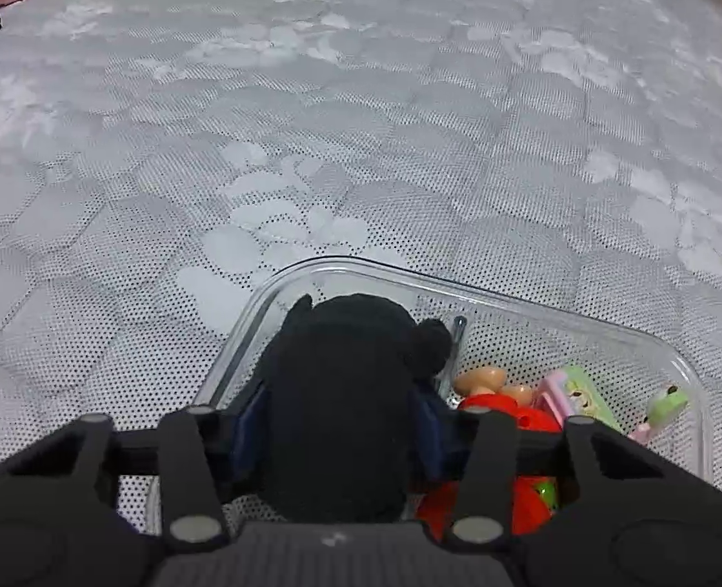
In three-dimensional space, how far apart are the point at (186, 102) and the point at (691, 128)? (Unit: centimetres) A rough figure will do. Don't use digits.
forty-six centimetres
In three-dimensional space, how far apart are the point at (0, 432) and the point at (556, 131)? (Unit: centimetres) A rough figure will do. Don't use digits.
forty-two centimetres
In three-dimensional space, how far apart are the point at (656, 102) and the point at (253, 20)? (Unit: centimetres) A rough figure will do. Don't use digits.
forty-three centimetres
Tell me how far into the scene the point at (691, 128) sits, measured from the camera. (Unit: centimetres) A rough figure will do. Don't use digits.
thirty-six centimetres
Quick sanity check: the point at (556, 131) more than 70 centimetres out from the camera?
no
